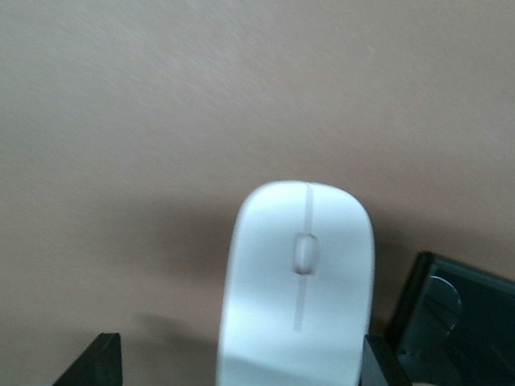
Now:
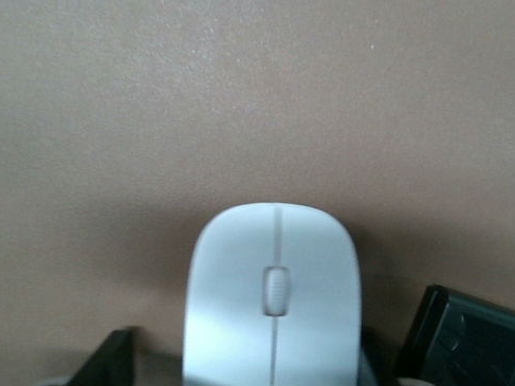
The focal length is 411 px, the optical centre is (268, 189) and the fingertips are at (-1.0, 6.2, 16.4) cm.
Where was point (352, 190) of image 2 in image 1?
[354, 171]
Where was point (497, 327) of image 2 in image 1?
[477, 285]
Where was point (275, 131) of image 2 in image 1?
[289, 121]
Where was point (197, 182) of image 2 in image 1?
[222, 166]
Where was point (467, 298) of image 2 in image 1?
[453, 261]
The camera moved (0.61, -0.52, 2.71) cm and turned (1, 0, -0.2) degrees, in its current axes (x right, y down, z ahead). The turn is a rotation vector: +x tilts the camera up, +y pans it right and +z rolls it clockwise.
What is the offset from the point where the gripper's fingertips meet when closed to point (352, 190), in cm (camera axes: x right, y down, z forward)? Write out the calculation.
In image 1: (354, 171)
Lens distortion: small
With the camera's turn undone = (354, 171) rotated by (-1, 0, 0.2) degrees = (354, 178)
Disparity in y = 178 − 190 = -12 px
Pixels from centre = 178 − 189 = -11 px
Depth = (focal length × move down − pixels from centre × move ahead) ÷ disparity = (411 × (-0.52) − (-11) × 2.71) ÷ (-12) = (-213.72 − (-29.81)) ÷ (-12) = -183.91 ÷ (-12) = 15.3 cm
Right of the camera = (x − centre x) × depth ÷ focal length = (352 − 268) × 15.3 ÷ 411 = 3.1 cm
Down from the camera = (y − centre y) × depth ÷ focal length = (190 − 189) × 15.3 ÷ 411 = 0.0 cm
Offset = (right, down, depth) − fingertips = (3.1, 0.0, 15.3) − (-1.0, 6.2, 16.4) = (4.1, -6.2, -1.1) cm
Between the fingers? no
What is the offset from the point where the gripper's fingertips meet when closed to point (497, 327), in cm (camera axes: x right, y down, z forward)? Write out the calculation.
In image 1: (477, 285)
Lens distortion: small
With the camera's turn undone = (477, 285) rotated by (-1, 0, 0.2) degrees = (478, 293)
Disparity in y = 293 − 327 = -34 px
Pixels from centre = 293 − 189 = 104 px
Depth = (focal length × move down − pixels from centre × move ahead) ÷ disparity = (411 × (-0.52) − 104 × 2.71) ÷ (-34) = (-213.72 − 281.84) ÷ (-34) = -495.56 ÷ (-34) = 14.6 cm
Right of the camera = (x − centre x) × depth ÷ focal length = (497 − 268) × 14.6 ÷ 411 = 8.1 cm
Down from the camera = (y − centre y) × depth ÷ focal length = (327 − 189) × 14.6 ÷ 411 = 4.9 cm
Offset = (right, down, depth) − fingertips = (8.1, 4.9, 14.6) − (-1.0, 6.2, 16.4) = (9.1, -1.3, -1.8) cm
Between the fingers? no
